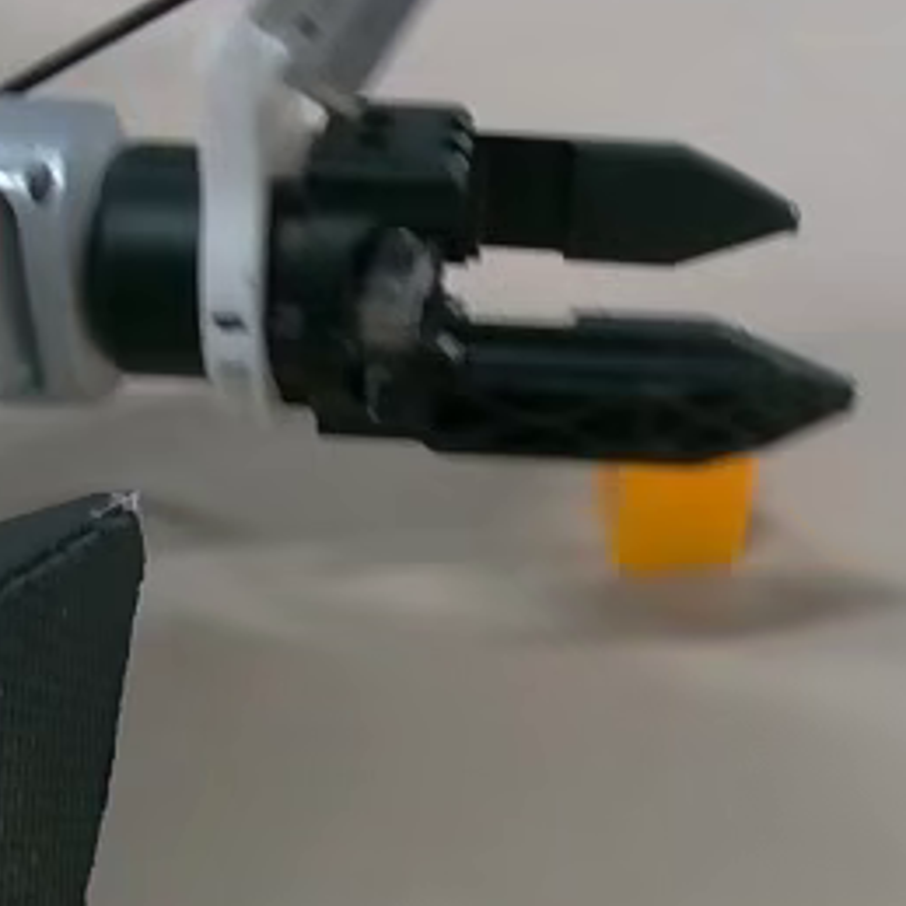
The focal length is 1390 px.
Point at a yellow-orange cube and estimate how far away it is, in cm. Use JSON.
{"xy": [673, 515], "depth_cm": 30.9}
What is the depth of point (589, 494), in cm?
33.8
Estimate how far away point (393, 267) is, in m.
0.26
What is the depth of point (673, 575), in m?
0.32
